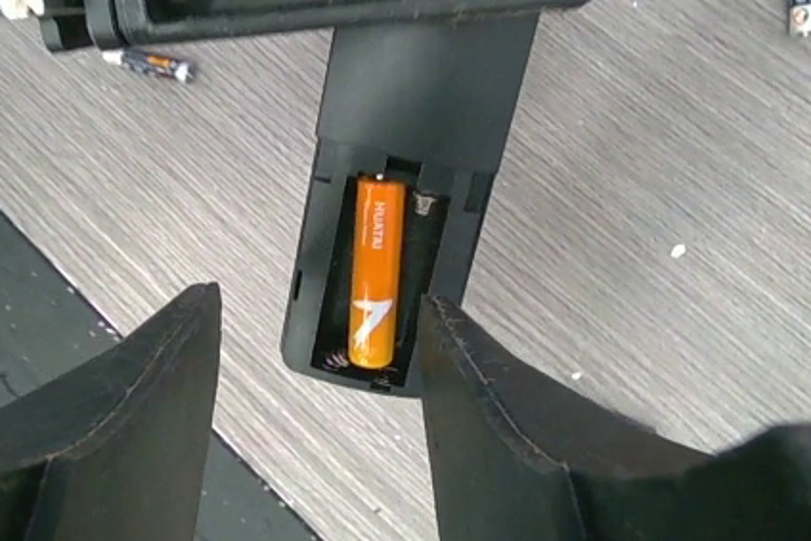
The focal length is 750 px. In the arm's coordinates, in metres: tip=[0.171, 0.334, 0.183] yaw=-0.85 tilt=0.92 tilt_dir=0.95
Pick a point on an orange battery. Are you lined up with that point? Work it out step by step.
Orange battery: at (379, 199)
Where the gripper would land if lowered straight down: (336, 303)
Error right in the image ~ 0.011 m
Error up in the image ~ 0.022 m
Image right, in the arm's axes = (cos(yaw), sin(yaw)) = (cos(-0.85), sin(-0.85)) = (0.660, -0.751)
Image up, in the arm's axes = (-sin(yaw), cos(yaw)) = (0.751, 0.660)
Move = error right * image right + error up * image up = 0.011 * (0.660, -0.751) + 0.022 * (0.751, 0.660) = (0.024, 0.006) m
New position = tip + move = (0.171, 0.334) + (0.024, 0.006) = (0.195, 0.340) m
Length of the move = sqrt(0.024**2 + 0.006**2) = 0.025 m
Lined up (within 0.02 m)? 0.025 >= 0.02, so no
